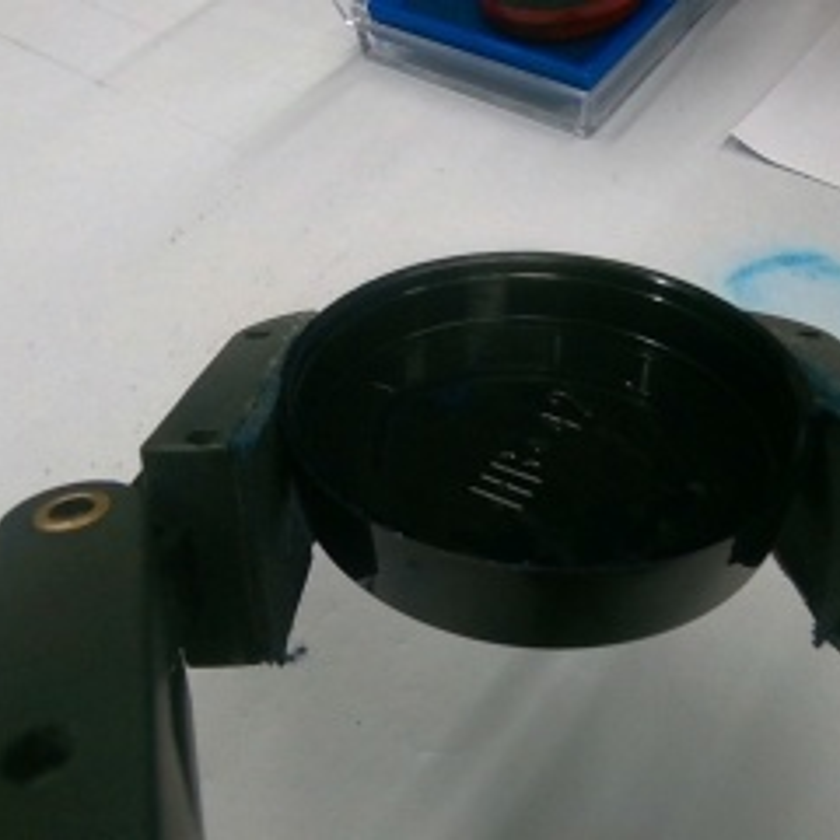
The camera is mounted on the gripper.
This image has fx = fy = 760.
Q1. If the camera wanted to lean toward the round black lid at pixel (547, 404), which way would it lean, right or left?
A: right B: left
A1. A

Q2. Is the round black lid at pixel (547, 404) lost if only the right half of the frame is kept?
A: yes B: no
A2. B

